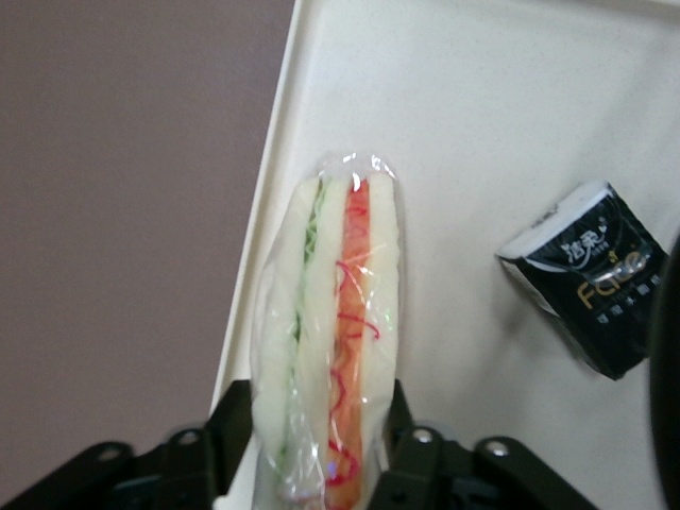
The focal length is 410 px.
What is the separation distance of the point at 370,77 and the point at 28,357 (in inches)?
9.32

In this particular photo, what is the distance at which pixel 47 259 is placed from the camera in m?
0.22

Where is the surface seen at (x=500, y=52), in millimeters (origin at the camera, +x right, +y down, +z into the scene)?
(74, -96, 192)

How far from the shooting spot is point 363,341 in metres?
0.14

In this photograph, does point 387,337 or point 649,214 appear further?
point 649,214

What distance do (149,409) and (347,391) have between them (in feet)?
0.48

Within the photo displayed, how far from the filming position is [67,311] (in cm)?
22.0

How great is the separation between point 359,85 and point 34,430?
25.8cm

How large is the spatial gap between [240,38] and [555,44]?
0.494 feet

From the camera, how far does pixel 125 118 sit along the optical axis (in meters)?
0.21

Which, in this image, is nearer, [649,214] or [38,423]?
[649,214]

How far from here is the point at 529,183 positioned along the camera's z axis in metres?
0.20

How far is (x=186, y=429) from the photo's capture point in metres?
0.11

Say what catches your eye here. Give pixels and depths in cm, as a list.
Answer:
- sandwich (333, 318): 14.1 cm
- small black carton (588, 277): 16.9 cm

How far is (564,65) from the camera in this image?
0.626 ft

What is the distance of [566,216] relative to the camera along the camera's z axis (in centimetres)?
17.4

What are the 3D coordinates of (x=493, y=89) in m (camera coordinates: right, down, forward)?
(0.071, -0.079, 0.194)

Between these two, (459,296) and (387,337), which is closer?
(387,337)
